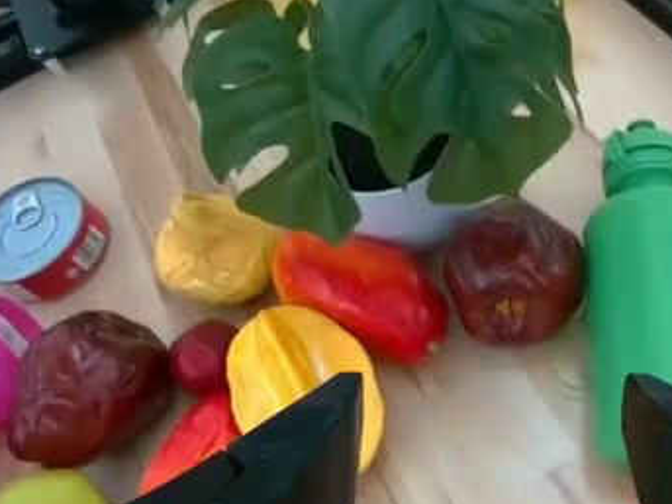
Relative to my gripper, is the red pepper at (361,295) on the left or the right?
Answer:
left
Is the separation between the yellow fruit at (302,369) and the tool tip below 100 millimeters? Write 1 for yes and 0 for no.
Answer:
0
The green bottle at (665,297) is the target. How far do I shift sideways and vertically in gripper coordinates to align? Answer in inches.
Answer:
right 3.9 inches, down 2.2 inches
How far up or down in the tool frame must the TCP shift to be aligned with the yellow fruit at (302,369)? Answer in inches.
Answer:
down 3.8 inches
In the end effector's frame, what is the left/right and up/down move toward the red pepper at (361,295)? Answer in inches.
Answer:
left 2.0 inches, down 2.7 inches
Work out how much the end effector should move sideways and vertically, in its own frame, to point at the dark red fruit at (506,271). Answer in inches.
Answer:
right 1.0 inches, down 2.0 inches
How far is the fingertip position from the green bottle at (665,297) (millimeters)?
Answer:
220 millimeters
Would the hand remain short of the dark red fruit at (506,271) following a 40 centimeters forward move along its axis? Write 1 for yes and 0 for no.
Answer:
0
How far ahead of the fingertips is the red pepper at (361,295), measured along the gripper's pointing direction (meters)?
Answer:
0.228 meters
